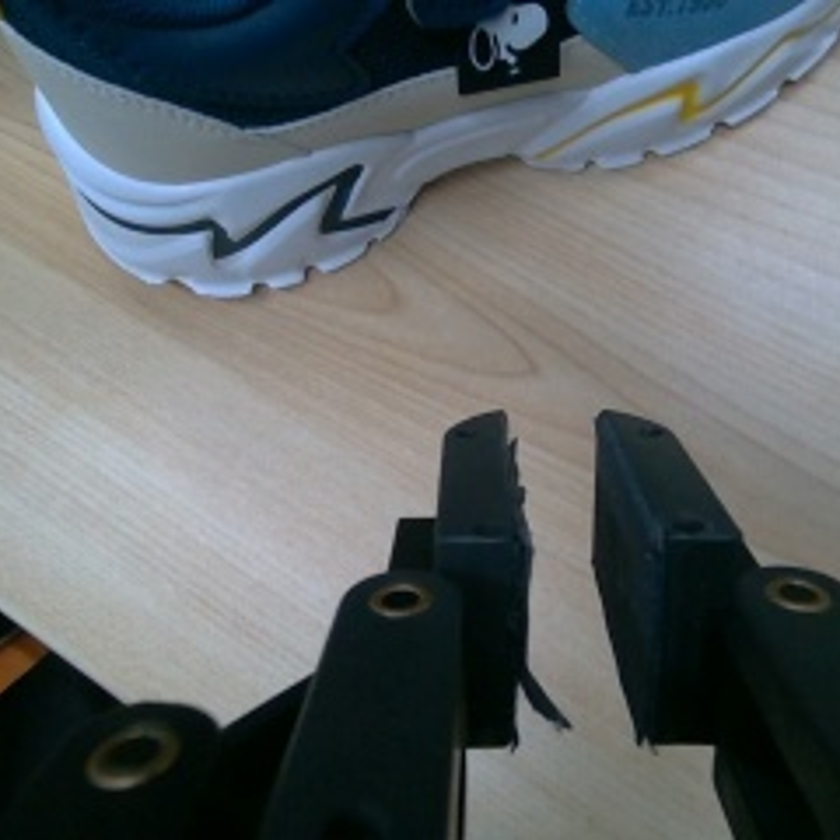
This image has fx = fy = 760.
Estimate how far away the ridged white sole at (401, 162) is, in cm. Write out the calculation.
Actual size ≈ 16.2 cm
Opposite edges: (77, 201), (744, 122)
Apparent size = √((744 − 77)² + (201 − 122)²) = 672 px
Depth = focal length × actual size / apparent size = 760 × 16.2 / 672 = 18.3 cm
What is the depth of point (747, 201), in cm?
18.7
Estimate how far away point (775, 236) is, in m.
0.18
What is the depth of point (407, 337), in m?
0.19
